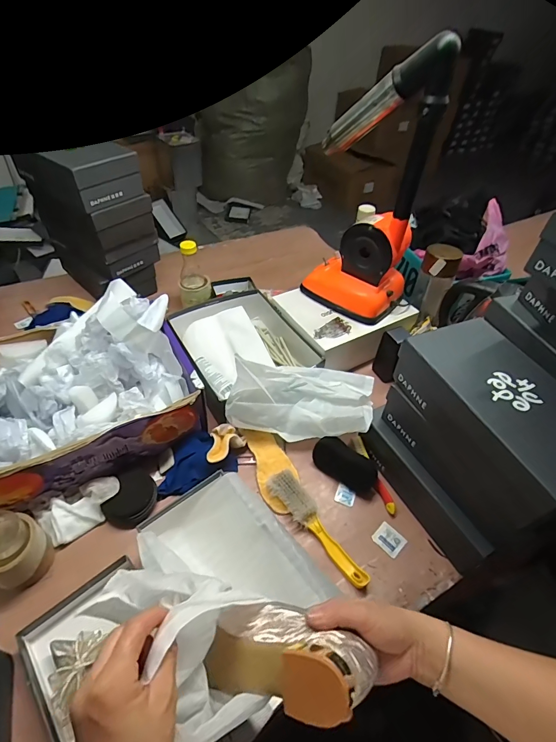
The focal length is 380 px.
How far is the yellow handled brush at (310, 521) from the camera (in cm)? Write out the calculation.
Edges: (274, 474), (369, 582)
Real size across the view ≈ 24.9 cm
Apparent size = √((369 - 274)² + (582 - 474)²) = 144 px
Distance = focal length · real size / apparent size = 380 · 24.9 / 144 = 65.7 cm
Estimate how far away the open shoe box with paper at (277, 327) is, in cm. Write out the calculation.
Edges: (212, 415), (320, 354)
Real size across the view ≈ 29.9 cm
Apparent size = √((320 - 212)² + (415 - 354)²) = 124 px
Distance = focal length · real size / apparent size = 380 · 29.9 / 124 = 91.6 cm
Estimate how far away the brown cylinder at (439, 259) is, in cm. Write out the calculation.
Edges: (422, 260), (461, 260)
Real size across the view ≈ 9.2 cm
Apparent size = 461 - 422 = 39 px
Distance = focal length · real size / apparent size = 380 · 9.2 / 39 = 89.6 cm
